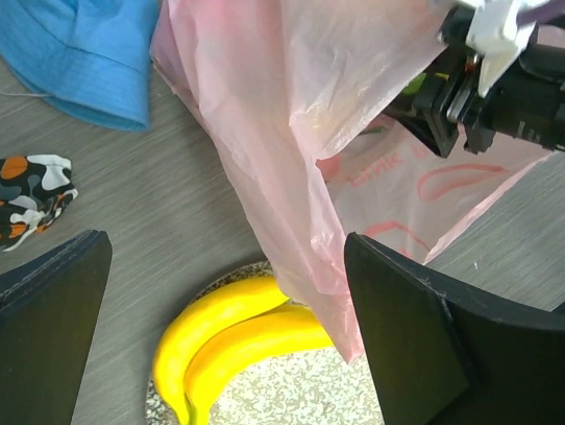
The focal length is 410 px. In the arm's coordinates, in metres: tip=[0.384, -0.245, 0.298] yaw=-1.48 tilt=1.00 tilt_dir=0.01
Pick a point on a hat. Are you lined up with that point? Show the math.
Hat: at (66, 2)
Going straight down, the gripper lands at: (191, 237)
Error right in the picture ≈ -0.125 m
Error up in the picture ≈ 0.222 m
Picture right, in the arm's axes = (cos(yaw), sin(yaw)) = (cos(-1.48), sin(-1.48)) = (0.091, -0.996)
Picture up, in the arm's axes = (-sin(yaw), cos(yaw)) = (0.996, 0.091)
Move = error right × picture right + error up × picture up = -0.125 × (0.091, -0.996) + 0.222 × (0.996, 0.091) = (0.210, 0.145) m
Target = tip + move = (0.384, -0.245) + (0.210, 0.145) = (0.594, -0.100) m
Length of the move = √(0.210² + 0.145²) = 0.255 m
Lined up (within 0.02 m)? 0.255 ≥ 0.02, so no
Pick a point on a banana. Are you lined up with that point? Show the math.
Banana: at (242, 300)
Going straight down, the gripper lands at: (191, 237)
Error right in the picture ≈ 0.042 m
Error up in the picture ≈ -0.055 m
Picture right, in the arm's axes = (cos(yaw), sin(yaw)) = (cos(-1.48), sin(-1.48)) = (0.091, -0.996)
Picture up, in the arm's axes = (-sin(yaw), cos(yaw)) = (0.996, 0.091)
Move = error right × picture right + error up × picture up = 0.042 × (0.091, -0.996) + (-0.055) × (0.996, 0.091) = (-0.051, -0.047) m
Target = tip + move = (0.384, -0.245) + (-0.051, -0.047) = (0.333, -0.292) m
Length of the move = √((-0.051)² + (-0.047)²) = 0.069 m
Lined up (within 0.02 m)? 0.069 ≥ 0.02, so no
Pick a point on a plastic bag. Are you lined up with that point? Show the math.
Plastic bag: at (291, 42)
Going straight down, the gripper lands at: (191, 237)
Error right in the picture ≈ 0.055 m
Error up in the picture ≈ 0.129 m
Picture right, in the arm's axes = (cos(yaw), sin(yaw)) = (cos(-1.48), sin(-1.48)) = (0.091, -0.996)
Picture up, in the arm's axes = (-sin(yaw), cos(yaw)) = (0.996, 0.091)
Move = error right × picture right + error up × picture up = 0.055 × (0.091, -0.996) + 0.129 × (0.996, 0.091) = (0.133, -0.043) m
Target = tip + move = (0.384, -0.245) + (0.133, -0.043) = (0.517, -0.288) m
Length of the move = √(0.133² + (-0.043)²) = 0.140 m
Lined up (within 0.02 m)? 0.140 ≥ 0.02, so no
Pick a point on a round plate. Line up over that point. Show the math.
Round plate: at (302, 394)
Going straight down, the gripper lands at: (191, 237)
Error right in the picture ≈ 0.116 m
Error up in the picture ≈ -0.160 m
Picture right, in the arm's axes = (cos(yaw), sin(yaw)) = (cos(-1.48), sin(-1.48)) = (0.091, -0.996)
Picture up, in the arm's axes = (-sin(yaw), cos(yaw)) = (0.996, 0.091)
Move = error right × picture right + error up × picture up = 0.116 × (0.091, -0.996) + (-0.160) × (0.996, 0.091) = (-0.149, -0.130) m
Target = tip + move = (0.384, -0.245) + (-0.149, -0.130) = (0.235, -0.375) m
Length of the move = √((-0.149)² + (-0.130)²) = 0.198 m
Lined up before the move (within 0.02 m)? 0.198 ≥ 0.02, so no
